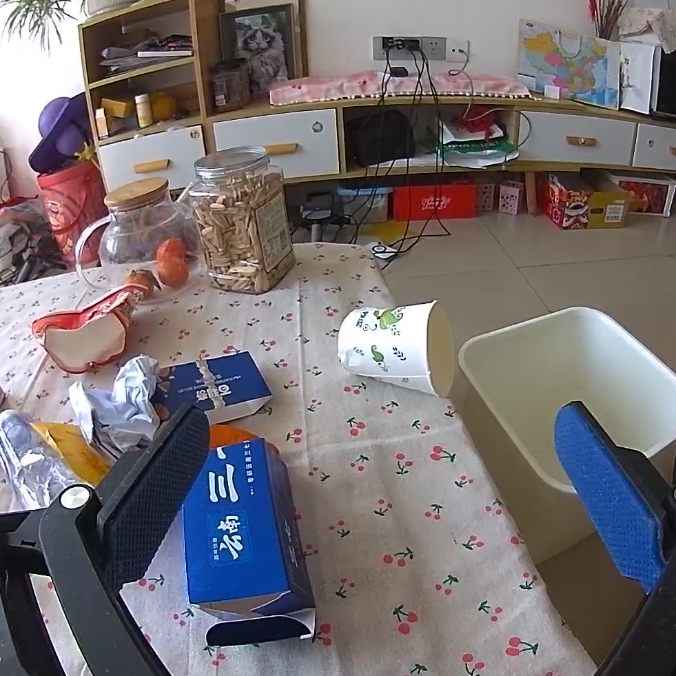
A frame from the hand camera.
Input: Length of the straight line joining the white bin at pixel (524, 370) and the blue box at pixel (229, 388), in millimeters?
Output: 359 millimeters
Input: How long is the paper cup, measured along its longest visible side, in millimeters?
Output: 91 millimeters
Input: Judging by the image, how wide do you think the paper cup is, in millimeters?
Output: 59 millimeters
Input: Which one is more in the foreground, the blue box at pixel (229, 388) or the white bin?
Output: the blue box
